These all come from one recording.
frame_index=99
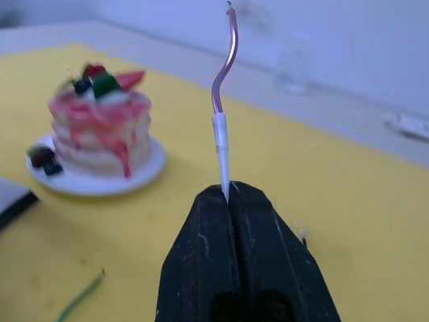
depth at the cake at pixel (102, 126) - 24.1 cm.
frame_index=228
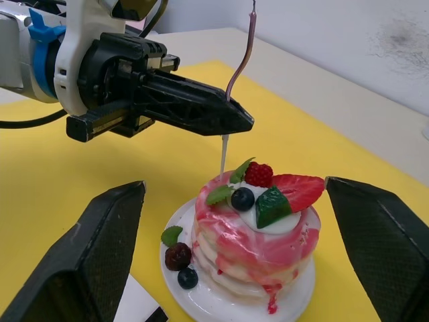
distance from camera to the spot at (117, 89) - 16.1 cm.
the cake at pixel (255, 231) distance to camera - 15.3 cm.
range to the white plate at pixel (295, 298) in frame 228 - 18.1 cm.
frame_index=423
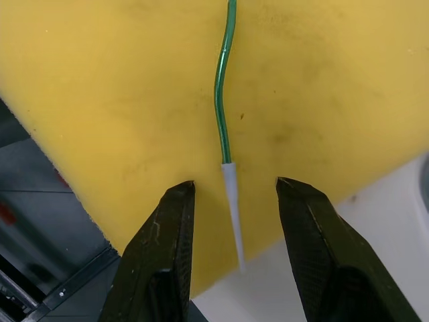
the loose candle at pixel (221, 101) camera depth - 9.6 cm.
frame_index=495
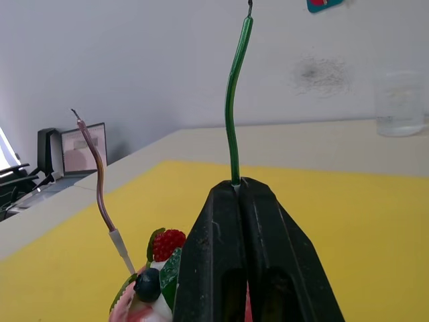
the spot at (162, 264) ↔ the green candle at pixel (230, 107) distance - 8.3 cm.
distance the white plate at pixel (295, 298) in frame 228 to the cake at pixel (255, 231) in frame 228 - 7.0 cm.
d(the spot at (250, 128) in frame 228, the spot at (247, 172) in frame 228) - 2.8 cm.
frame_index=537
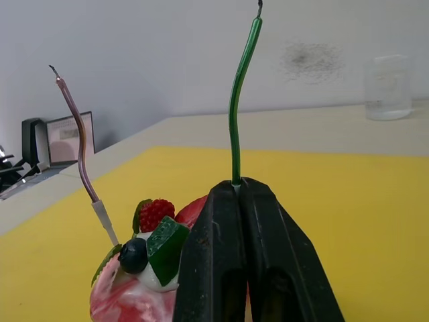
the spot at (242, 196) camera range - 8.4 cm.
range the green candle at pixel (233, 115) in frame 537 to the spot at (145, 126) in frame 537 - 93.6 cm.
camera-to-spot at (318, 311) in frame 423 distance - 6.7 cm.
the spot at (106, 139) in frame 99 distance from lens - 24.7 cm.
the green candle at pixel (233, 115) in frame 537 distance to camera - 9.6 cm.
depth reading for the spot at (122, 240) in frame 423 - 10.0 cm.
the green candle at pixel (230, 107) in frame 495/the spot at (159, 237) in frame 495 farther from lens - The spot at (159, 237) in frame 495.
